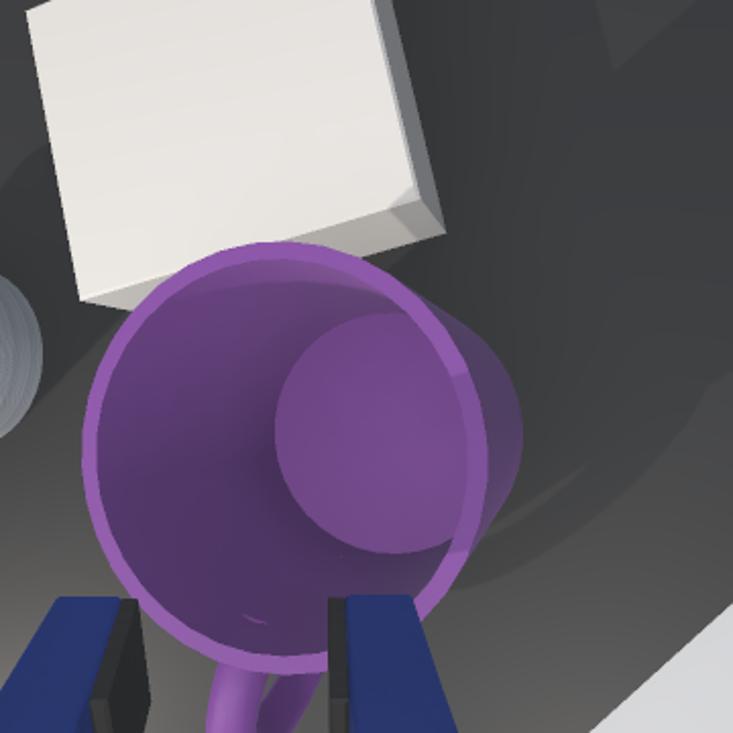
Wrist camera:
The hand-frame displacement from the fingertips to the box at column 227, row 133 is 1.1 centimetres to the left, 5.4 centimetres up and 11.8 centimetres forward.
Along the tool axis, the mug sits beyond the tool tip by 11.3 centimetres.
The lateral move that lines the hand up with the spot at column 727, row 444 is 11.4 centimetres to the right.
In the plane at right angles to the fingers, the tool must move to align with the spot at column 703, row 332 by 10.9 centimetres to the right and 0.7 centimetres up.
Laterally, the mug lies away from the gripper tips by 0.4 centimetres to the right.
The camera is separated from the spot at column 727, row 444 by 20.4 centimetres.
